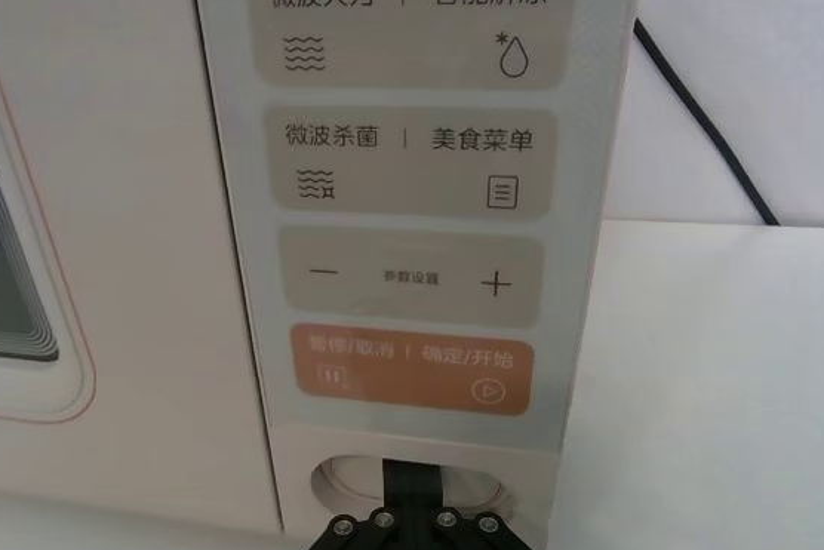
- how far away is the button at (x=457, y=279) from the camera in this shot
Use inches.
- Approx. 5.1in
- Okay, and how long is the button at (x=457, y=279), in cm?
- Approx. 5.8cm
